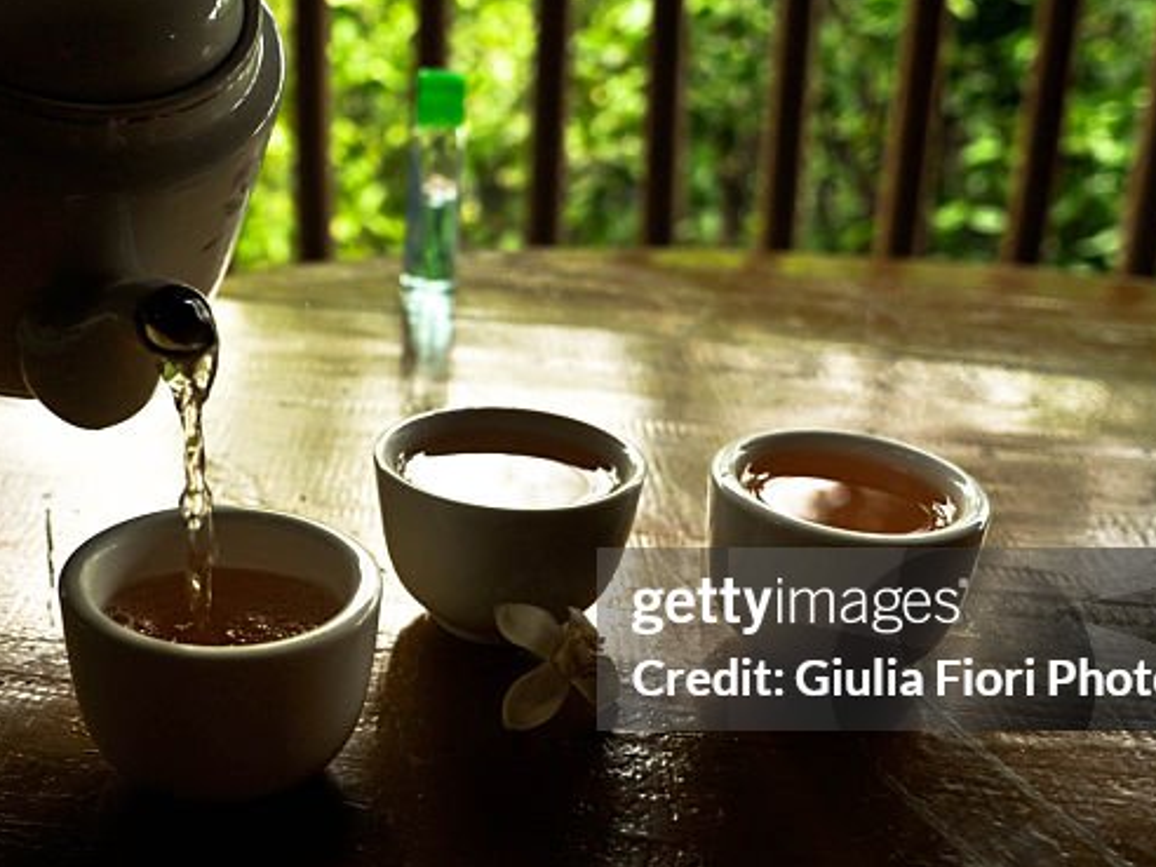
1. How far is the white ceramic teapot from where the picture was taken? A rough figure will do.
around 42 cm
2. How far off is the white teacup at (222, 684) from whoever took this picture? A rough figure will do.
around 41 cm
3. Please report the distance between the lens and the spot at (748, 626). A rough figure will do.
around 51 cm
